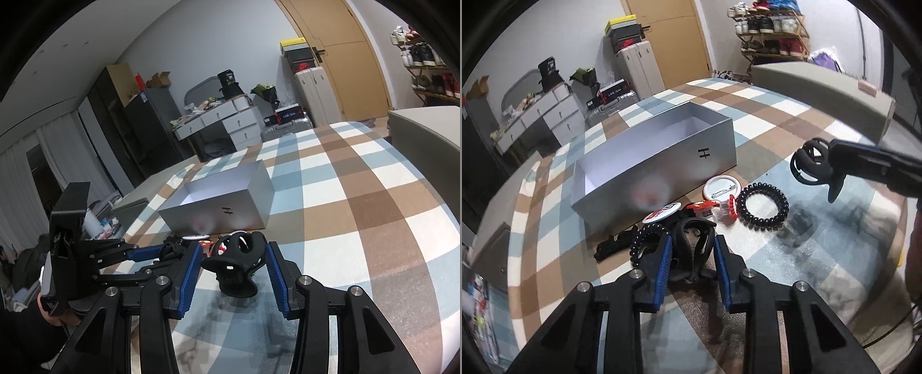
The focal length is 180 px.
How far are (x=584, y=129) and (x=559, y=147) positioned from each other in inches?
15.50

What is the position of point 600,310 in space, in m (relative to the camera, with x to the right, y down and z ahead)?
(-0.044, 0.054, 0.063)

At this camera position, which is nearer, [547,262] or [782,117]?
[547,262]

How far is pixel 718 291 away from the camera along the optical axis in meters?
0.130

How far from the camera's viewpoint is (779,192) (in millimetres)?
167

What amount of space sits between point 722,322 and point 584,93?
7.045ft

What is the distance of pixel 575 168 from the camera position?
7.64 inches

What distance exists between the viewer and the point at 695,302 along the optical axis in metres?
0.127

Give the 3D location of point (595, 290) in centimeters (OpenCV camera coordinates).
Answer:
(-4.7, 4.5, 6.8)

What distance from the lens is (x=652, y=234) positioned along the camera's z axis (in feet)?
0.498

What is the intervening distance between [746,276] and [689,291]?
0.256ft

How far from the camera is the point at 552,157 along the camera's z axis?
0.426 m

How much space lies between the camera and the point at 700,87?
1.591 feet

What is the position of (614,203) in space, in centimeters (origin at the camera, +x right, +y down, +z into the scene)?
(-8.3, 0.7, 17.4)

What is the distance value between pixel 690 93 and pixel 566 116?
142.1 cm

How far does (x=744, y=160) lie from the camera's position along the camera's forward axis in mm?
221

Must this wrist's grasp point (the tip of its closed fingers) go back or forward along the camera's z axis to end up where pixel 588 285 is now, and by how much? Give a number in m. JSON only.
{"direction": "back", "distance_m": 0.065}

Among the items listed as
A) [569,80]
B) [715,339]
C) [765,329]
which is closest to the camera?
[765,329]

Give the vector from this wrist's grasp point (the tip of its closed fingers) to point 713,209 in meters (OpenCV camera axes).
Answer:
(0.022, -0.022, 0.052)

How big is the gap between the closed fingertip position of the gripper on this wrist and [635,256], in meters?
0.062

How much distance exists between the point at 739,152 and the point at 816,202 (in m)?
0.124

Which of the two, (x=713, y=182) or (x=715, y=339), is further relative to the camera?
(x=713, y=182)

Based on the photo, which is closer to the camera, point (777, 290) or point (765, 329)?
point (765, 329)

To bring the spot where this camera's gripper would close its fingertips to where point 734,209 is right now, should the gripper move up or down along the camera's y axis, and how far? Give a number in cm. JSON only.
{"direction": "up", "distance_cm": 2.3}

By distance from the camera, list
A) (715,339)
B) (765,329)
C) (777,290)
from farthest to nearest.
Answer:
1. (715,339)
2. (777,290)
3. (765,329)

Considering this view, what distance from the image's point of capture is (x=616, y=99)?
1.172 meters

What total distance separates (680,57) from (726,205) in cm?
239.9
